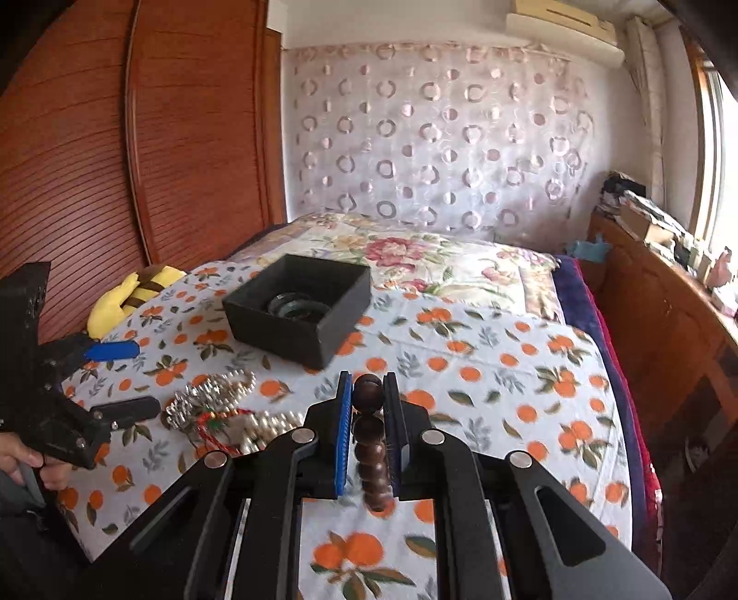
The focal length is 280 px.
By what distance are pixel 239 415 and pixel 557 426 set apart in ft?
0.960

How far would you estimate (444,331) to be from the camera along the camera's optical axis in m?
0.322

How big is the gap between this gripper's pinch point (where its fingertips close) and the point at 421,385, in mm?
143

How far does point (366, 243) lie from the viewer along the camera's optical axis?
127.3 centimetres

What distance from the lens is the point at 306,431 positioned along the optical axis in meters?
0.079

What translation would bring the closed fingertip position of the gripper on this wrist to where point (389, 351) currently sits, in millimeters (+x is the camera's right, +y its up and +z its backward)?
(22, -6, -168)

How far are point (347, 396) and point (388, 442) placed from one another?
2.6cm

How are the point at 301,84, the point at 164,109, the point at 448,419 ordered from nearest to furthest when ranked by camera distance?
the point at 448,419 → the point at 164,109 → the point at 301,84

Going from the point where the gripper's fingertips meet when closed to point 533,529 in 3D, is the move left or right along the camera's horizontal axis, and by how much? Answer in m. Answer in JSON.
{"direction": "right", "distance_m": 0.035}

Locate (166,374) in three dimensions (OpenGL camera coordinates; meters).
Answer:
(-0.228, -0.071, -0.259)

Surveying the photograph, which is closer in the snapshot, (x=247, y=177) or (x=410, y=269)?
(x=410, y=269)

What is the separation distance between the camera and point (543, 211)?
1661mm

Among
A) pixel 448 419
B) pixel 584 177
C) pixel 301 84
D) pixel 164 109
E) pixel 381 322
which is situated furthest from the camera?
pixel 301 84

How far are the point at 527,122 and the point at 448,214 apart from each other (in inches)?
37.44

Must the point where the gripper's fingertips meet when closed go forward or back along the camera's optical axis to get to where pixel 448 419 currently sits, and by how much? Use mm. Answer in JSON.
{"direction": "forward", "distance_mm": 96}

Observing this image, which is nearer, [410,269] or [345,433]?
[345,433]

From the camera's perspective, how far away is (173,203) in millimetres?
809

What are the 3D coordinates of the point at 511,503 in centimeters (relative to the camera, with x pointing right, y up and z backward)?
(3.7, -4.9, -5.3)

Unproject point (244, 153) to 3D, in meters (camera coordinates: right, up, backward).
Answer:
(-0.573, 0.736, -1.087)

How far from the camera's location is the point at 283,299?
1.187 ft

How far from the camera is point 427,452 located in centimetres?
7.3

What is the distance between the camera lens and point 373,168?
1.952 m

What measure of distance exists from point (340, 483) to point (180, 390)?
257mm

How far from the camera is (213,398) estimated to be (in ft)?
0.756

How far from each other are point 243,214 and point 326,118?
1.233 meters

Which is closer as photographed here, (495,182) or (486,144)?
(486,144)

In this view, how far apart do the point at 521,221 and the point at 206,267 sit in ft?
6.578
